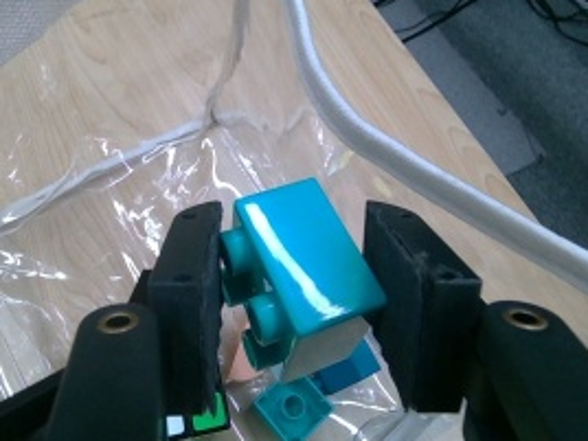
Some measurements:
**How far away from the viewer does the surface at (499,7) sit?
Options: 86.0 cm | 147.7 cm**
147.7 cm

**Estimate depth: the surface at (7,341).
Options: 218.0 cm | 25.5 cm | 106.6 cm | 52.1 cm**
25.5 cm

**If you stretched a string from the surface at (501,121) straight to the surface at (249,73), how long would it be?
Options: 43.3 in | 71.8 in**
43.3 in

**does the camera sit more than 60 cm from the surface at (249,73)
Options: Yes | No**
No

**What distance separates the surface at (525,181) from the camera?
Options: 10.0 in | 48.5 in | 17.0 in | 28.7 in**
48.5 in

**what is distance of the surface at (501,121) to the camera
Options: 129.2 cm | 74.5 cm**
129.2 cm

